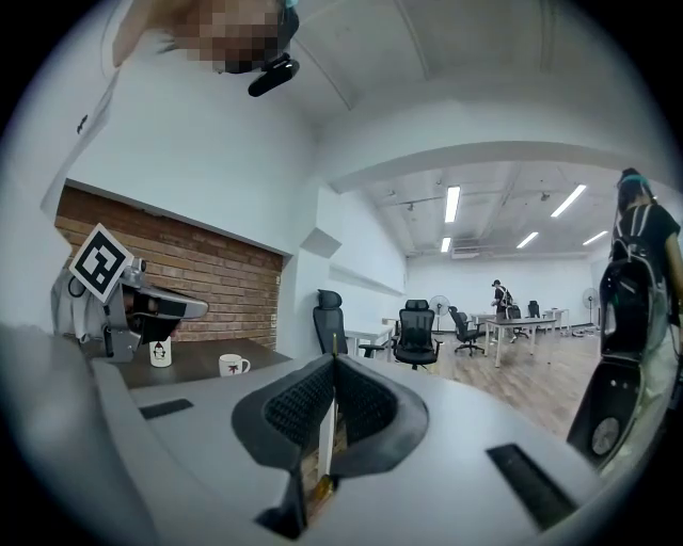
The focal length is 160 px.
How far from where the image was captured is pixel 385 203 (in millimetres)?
3041

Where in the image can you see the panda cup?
[160,351]

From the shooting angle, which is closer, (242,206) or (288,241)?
(242,206)

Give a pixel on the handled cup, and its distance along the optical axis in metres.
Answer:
(231, 367), 0.410 metres

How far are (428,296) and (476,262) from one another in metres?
1.82

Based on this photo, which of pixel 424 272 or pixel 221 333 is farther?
pixel 424 272

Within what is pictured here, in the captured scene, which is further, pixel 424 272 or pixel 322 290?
pixel 424 272

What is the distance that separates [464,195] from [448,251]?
2.41 meters

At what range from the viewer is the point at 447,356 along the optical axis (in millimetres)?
2646

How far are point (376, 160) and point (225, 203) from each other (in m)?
1.13

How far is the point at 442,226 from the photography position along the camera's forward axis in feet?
11.81

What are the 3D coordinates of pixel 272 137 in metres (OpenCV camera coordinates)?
(-0.555, -1.135, 1.041)

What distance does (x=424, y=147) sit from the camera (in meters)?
0.92

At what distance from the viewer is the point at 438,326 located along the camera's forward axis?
460.9 cm

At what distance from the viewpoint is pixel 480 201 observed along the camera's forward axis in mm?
2445

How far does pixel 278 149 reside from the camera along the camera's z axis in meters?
1.10

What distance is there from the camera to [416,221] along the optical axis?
3.55m

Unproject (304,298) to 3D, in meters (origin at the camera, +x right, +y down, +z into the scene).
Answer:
(-0.278, 0.192, 1.256)

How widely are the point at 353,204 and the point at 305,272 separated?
1.49 metres
